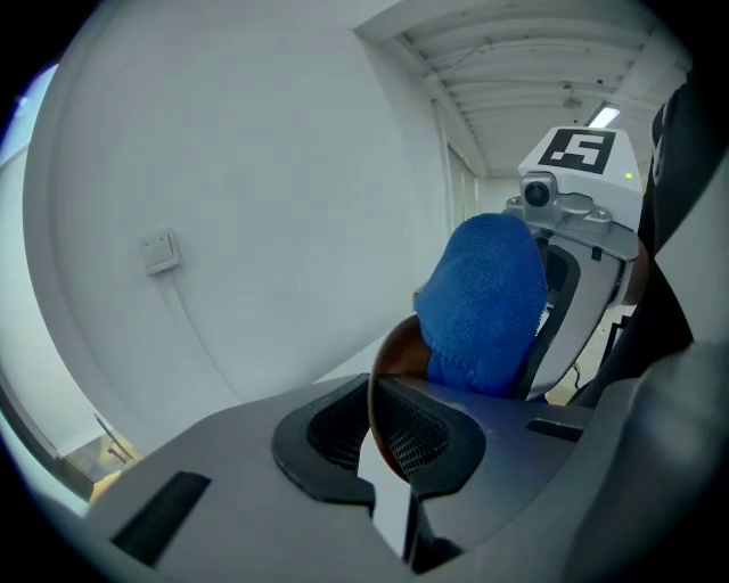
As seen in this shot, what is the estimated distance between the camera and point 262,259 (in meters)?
0.425

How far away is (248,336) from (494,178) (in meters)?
5.561

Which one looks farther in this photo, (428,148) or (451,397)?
(428,148)

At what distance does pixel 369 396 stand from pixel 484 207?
17.181 feet

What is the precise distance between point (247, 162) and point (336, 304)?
21.18 inches

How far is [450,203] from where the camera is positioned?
1488mm

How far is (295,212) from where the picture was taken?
471 mm

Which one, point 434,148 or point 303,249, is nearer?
point 303,249

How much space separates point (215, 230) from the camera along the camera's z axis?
0.324 meters

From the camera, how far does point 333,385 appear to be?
0.093 meters

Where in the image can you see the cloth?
(484,301)

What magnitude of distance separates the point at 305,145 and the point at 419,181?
84.0cm

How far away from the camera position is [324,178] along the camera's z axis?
517 millimetres

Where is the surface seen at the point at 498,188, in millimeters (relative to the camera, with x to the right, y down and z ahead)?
(3360, -2622, 3424)

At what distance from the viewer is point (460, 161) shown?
2.448 meters

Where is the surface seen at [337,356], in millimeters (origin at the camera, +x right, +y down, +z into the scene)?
(-126, 279, 677)

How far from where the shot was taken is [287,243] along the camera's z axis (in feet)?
1.548

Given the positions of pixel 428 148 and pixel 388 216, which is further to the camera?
pixel 428 148
